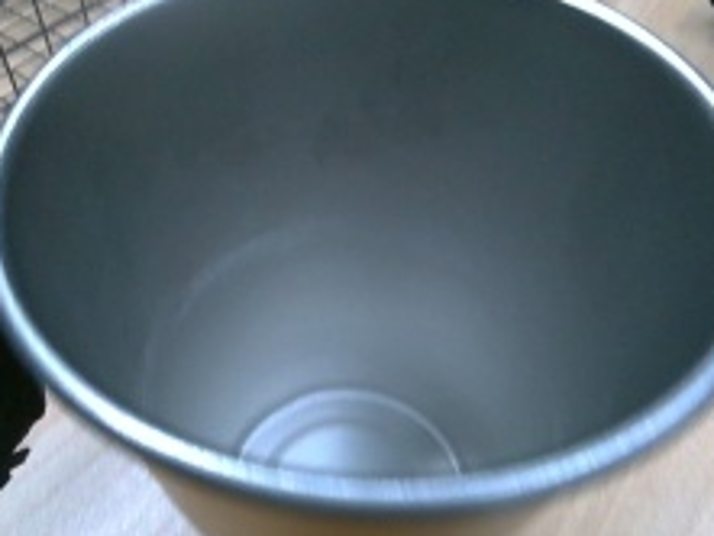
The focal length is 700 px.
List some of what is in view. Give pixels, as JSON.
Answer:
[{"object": "steel cup", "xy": [376, 253]}]

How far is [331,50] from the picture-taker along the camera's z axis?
0.093 m

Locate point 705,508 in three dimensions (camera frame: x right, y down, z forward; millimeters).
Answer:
(81, 56, 172)

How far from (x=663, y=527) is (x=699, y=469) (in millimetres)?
19

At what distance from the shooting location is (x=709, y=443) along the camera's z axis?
182mm

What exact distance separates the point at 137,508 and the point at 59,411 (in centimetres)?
3.5

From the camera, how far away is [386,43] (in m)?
0.093

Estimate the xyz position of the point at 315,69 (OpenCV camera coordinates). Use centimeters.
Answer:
(-0.6, -2.7, 9.5)

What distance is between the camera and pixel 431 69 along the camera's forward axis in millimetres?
95

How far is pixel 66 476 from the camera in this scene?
0.168 m

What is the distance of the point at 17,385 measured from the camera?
0.078 meters

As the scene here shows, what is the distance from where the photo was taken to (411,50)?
0.306ft

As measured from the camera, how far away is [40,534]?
16.0 cm
